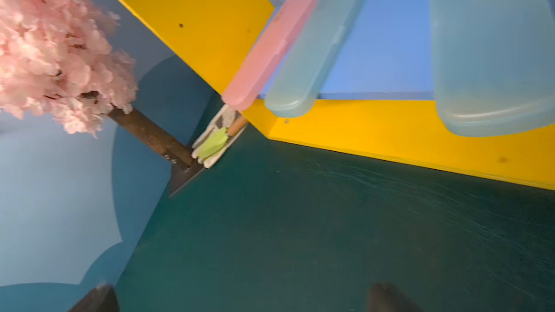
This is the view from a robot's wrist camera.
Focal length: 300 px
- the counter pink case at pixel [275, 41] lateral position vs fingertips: Right 5.5cm
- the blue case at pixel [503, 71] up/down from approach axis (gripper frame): Up 2.8cm
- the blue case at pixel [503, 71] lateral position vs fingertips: Right 18.3cm
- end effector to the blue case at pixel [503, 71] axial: 14.8cm
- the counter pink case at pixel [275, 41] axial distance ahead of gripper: 42.8cm
